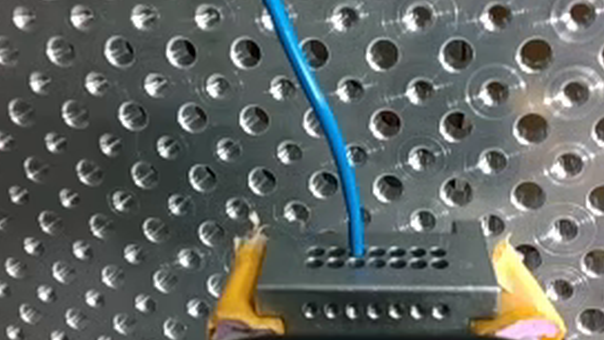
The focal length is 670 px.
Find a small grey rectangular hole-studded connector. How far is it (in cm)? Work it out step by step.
Location: (418, 287)
Edge pixels: (260, 278), (494, 278)
Span in pixels = 494 - 260 = 234 px
Actual span ≈ 4.0 cm
Distance = focal length · actual span / span in pixels = 670 · 4.0 / 234 = 11.5 cm
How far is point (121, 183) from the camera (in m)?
0.219
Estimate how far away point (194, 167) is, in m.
0.211
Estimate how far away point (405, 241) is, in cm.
12.5
